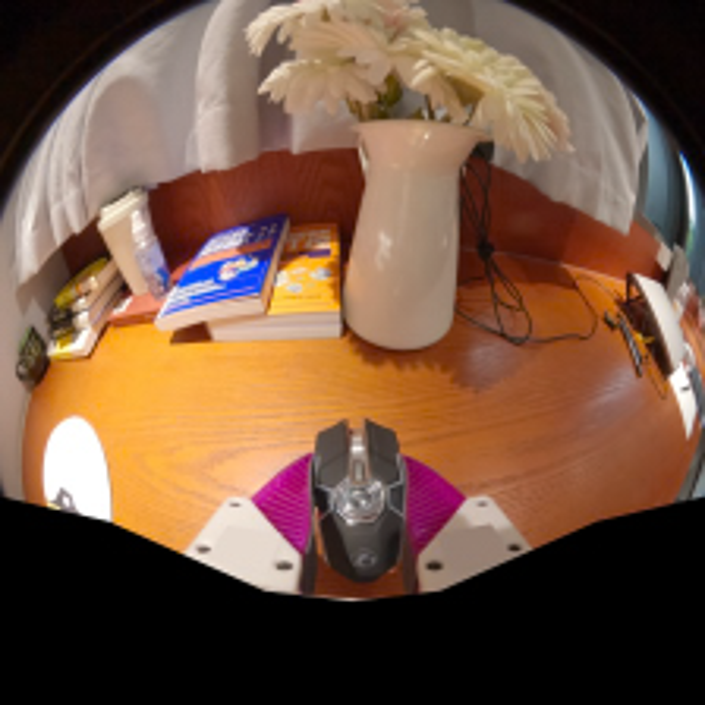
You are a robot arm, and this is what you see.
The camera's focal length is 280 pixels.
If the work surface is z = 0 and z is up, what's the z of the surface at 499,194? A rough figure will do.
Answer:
12 cm
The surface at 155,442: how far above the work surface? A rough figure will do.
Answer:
0 cm
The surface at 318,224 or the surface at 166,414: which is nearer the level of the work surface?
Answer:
the surface at 166,414
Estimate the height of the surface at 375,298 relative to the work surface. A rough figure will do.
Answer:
6 cm
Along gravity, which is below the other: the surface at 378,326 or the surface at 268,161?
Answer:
the surface at 378,326
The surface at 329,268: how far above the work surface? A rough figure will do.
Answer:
4 cm
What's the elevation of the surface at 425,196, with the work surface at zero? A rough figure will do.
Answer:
16 cm
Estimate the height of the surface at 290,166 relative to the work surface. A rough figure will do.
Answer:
14 cm
